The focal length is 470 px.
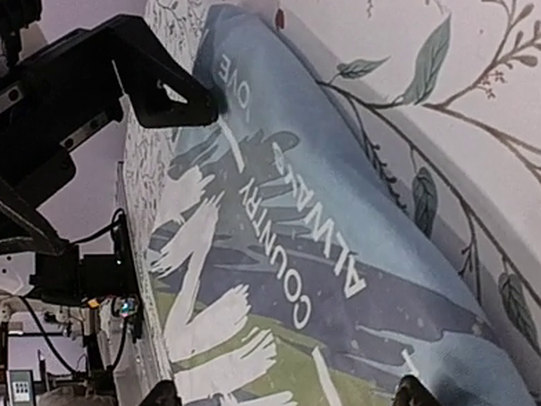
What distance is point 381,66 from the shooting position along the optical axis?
0.463ft

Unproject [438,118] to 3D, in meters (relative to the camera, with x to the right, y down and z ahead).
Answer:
(0.045, -0.022, 0.120)

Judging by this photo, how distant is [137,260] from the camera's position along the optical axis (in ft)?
1.972

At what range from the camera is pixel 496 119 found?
0.334 feet

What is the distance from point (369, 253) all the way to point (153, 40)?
0.167m

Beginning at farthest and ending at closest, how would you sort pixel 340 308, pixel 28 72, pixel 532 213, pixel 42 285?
pixel 42 285, pixel 28 72, pixel 340 308, pixel 532 213

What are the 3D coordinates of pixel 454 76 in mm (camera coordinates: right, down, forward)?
(48, -32, 113)

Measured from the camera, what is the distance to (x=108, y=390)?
315.0 centimetres

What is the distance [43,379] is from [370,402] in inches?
155.33

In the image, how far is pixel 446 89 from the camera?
11.6 centimetres

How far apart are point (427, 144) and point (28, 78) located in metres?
0.190

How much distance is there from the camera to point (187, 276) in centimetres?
25.8

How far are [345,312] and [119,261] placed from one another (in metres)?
0.548

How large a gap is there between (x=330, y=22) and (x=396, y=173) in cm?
6.9

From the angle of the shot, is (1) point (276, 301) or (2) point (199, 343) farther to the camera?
(2) point (199, 343)

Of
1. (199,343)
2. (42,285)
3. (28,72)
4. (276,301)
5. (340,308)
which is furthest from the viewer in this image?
(42,285)

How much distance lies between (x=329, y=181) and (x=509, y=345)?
73 mm

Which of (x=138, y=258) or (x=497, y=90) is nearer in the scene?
(x=497, y=90)

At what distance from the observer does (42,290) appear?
1.836ft

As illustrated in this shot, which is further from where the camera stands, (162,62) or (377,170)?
(162,62)

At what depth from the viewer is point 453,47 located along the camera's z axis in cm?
11.3

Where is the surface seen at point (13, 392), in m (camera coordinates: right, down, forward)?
(-2.028, 1.543, 3.170)

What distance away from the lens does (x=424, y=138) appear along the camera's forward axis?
125 mm
